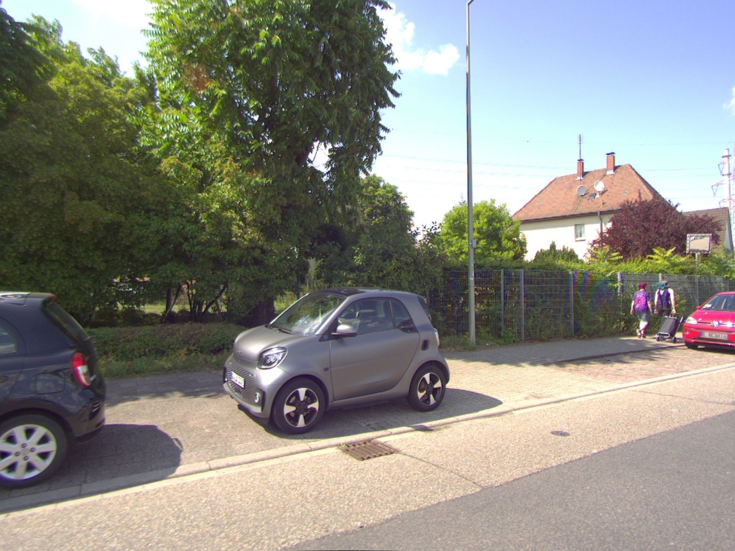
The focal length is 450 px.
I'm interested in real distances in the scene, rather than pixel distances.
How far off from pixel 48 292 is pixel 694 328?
14.3m

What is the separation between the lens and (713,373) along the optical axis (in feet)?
27.7

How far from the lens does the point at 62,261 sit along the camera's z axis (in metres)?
8.97

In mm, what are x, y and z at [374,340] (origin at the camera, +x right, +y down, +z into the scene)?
(83, 752, 5463)

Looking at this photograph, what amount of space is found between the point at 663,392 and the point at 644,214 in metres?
25.0

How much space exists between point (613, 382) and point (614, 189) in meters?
32.6

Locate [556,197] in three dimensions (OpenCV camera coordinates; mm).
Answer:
(15799, -6261, 38393)

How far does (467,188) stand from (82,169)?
8.43 meters

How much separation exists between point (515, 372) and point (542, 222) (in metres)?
32.2

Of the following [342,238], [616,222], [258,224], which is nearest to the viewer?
[258,224]

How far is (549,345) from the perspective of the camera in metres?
11.4

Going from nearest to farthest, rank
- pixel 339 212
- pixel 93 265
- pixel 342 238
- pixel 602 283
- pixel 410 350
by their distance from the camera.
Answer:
pixel 410 350 < pixel 93 265 < pixel 339 212 < pixel 342 238 < pixel 602 283

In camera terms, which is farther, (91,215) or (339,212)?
(339,212)

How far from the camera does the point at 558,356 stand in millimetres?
10024

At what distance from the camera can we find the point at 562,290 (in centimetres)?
1394

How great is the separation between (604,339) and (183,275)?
1100cm

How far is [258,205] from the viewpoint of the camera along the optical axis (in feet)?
30.9

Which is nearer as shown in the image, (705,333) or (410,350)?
(410,350)

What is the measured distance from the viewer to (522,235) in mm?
35346

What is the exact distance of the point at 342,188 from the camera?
1161cm

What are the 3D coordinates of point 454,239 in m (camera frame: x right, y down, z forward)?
(6.24, -2.50, 32.86)

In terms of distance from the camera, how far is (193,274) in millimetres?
9198

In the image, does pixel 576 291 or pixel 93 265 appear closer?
pixel 93 265
